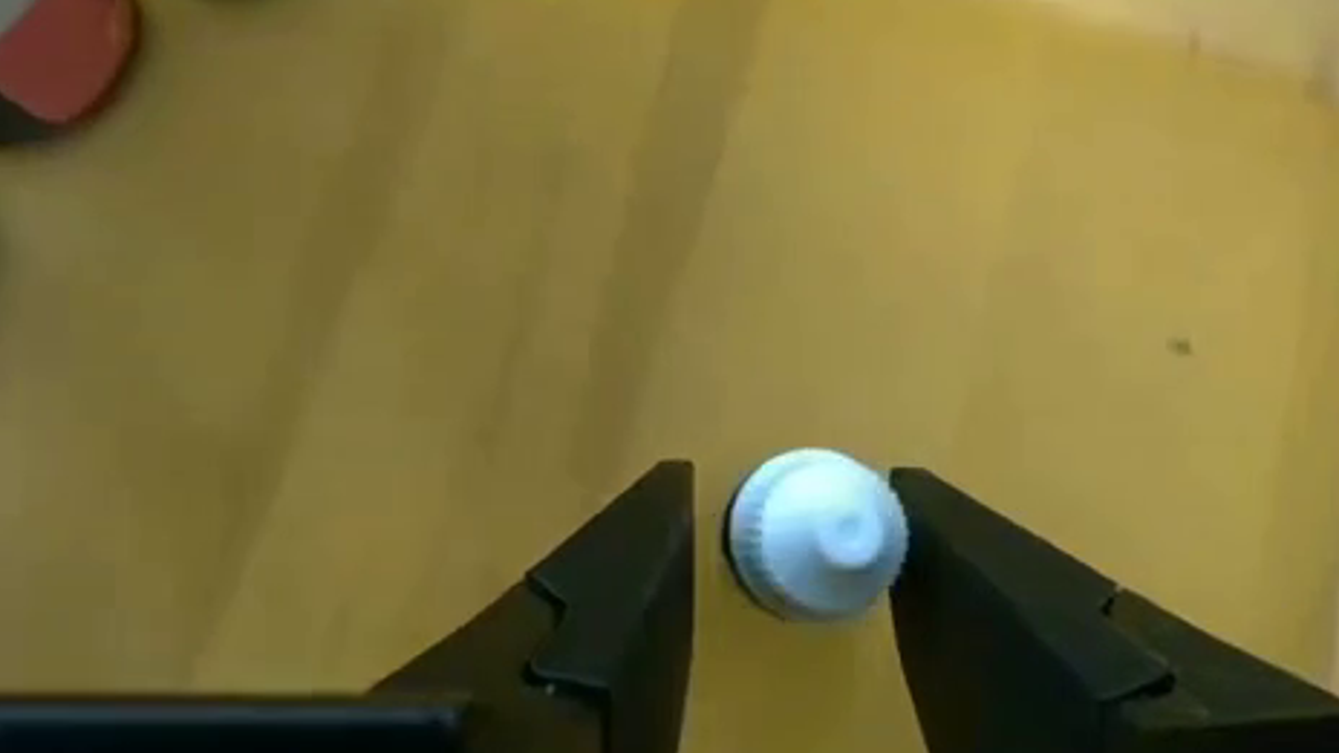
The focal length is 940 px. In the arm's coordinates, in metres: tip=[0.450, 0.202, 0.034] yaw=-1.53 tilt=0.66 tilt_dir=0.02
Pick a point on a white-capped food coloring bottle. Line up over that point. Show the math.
White-capped food coloring bottle: at (815, 532)
Spot straight below the gripper: (809, 514)
Gap right in the picture ≈ -0.002 m
Gap up in the picture ≈ -0.005 m
Picture right, in the arm's axes = (cos(yaw), sin(yaw)) = (cos(-1.53), sin(-1.53)) = (0.041, -0.999)
Picture up, in the arm's axes = (-sin(yaw), cos(yaw)) = (0.999, 0.041)
Move = gap right · picture right + gap up · picture up = -0.002 · (0.041, -0.999) + (-0.005) · (0.999, 0.041) = (-0.005, 0.002) m
Goal = tip + move = (0.450, 0.202) + (-0.005, 0.002) = (0.445, 0.204) m
Length of the move = √((-0.005)² + 0.002²) = 0.005 m
Lined up before moving (within 0.02 m)? 0.005 < 0.02, so yes
